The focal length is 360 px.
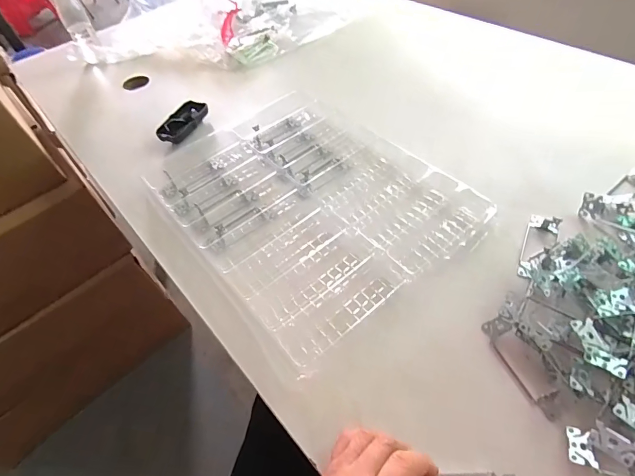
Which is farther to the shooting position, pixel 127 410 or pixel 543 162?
pixel 127 410

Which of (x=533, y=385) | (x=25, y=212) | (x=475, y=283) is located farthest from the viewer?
(x=25, y=212)

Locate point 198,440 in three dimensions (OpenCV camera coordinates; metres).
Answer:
(-0.386, 0.657, 1.173)

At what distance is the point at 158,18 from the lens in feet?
3.048

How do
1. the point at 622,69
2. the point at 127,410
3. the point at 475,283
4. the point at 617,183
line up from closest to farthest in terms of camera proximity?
the point at 475,283, the point at 617,183, the point at 622,69, the point at 127,410

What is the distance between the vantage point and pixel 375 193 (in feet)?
1.758

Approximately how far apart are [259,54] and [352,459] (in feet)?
2.664

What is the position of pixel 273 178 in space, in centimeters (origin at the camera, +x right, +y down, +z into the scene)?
(-7.0, -9.3, 57.3)

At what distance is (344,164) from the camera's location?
576 millimetres

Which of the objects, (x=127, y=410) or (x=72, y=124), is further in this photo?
(x=127, y=410)

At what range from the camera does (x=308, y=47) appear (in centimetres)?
84.5

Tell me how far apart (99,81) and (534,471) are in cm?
102.8

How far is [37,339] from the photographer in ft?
3.108

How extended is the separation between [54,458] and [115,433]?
0.528 ft

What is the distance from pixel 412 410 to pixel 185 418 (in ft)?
3.468

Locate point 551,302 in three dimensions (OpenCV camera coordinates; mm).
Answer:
(267, 73, 413)

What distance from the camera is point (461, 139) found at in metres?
0.606

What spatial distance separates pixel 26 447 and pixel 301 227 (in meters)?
1.132

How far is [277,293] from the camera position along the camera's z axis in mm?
454

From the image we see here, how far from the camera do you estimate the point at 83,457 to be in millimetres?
1090

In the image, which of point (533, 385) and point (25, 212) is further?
point (25, 212)

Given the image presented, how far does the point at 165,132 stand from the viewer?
648 millimetres

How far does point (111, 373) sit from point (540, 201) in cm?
120.6
